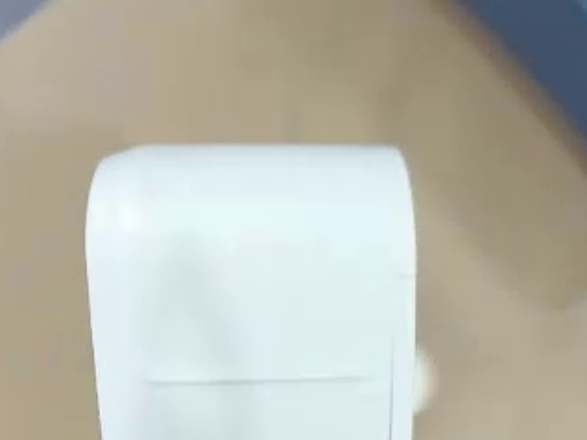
Checking: how far is the spot at pixel [189, 307] from my camera right now?
[A] 9 cm [B] 4 cm [C] 2 cm [D] 1 cm
-> [A]
Checking: how far is the spot at pixel [497, 137] from my camera right now?
[A] 37 cm [B] 130 cm [C] 56 cm [D] 85 cm
-> [A]
Checking: how far is the spot at pixel [407, 6] from my camera right now?
[A] 22 cm [B] 13 cm [C] 37 cm
-> [C]
Checking: how far is the spot at pixel [460, 233] from my camera right now?
[A] 35 cm [B] 17 cm [C] 8 cm
-> [A]
Checking: how far is the spot at pixel [181, 23] from my camera right now?
[A] 23 cm [B] 35 cm
-> [B]
Checking: how far is the spot at pixel [567, 378] from my camera right now?
[A] 34 cm [B] 62 cm
-> [A]
I want to know how far the spot at pixel [477, 206] is from the camera.
[A] 24 cm [B] 35 cm
-> [B]
